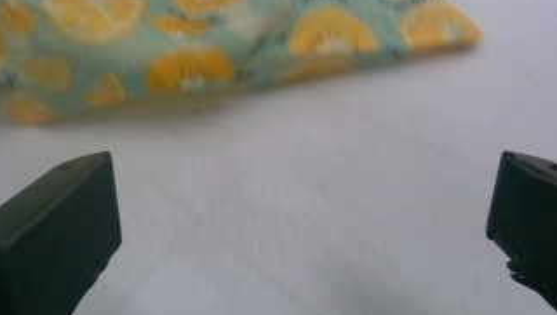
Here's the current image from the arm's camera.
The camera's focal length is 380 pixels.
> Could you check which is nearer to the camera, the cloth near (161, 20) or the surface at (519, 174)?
the surface at (519, 174)
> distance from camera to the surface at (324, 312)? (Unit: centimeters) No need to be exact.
15 cm
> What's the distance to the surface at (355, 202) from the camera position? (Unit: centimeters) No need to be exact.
16 cm
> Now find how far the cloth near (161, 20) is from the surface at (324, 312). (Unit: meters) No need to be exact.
0.17 m
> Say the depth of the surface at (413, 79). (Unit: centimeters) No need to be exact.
20 cm
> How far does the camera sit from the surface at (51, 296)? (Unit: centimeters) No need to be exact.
7 cm
